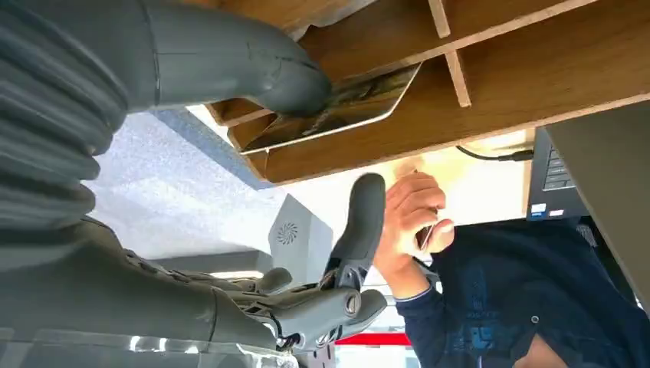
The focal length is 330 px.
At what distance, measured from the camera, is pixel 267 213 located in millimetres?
2522

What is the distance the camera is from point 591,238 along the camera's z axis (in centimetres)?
69.7

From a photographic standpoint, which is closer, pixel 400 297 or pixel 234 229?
pixel 400 297

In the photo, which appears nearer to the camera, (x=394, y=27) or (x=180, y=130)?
(x=394, y=27)

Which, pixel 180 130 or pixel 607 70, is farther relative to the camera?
pixel 180 130

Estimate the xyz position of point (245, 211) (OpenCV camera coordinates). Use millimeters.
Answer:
(-611, 189, 2541)

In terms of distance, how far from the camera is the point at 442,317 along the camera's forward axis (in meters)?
0.655

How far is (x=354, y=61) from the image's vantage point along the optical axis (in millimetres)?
124

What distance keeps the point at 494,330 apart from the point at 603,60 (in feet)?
2.094

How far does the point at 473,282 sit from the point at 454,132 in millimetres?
641

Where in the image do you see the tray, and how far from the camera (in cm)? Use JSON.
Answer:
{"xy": [536, 62], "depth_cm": 11.7}

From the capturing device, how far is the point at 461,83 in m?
0.113

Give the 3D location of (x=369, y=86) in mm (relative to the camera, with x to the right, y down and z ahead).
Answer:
(15, -35, 114)

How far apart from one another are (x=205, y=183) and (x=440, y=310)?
186.3 centimetres

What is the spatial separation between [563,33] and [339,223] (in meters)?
0.488

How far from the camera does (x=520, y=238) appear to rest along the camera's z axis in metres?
0.685

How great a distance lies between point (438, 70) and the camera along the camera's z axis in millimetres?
139

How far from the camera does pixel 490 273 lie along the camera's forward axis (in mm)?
664
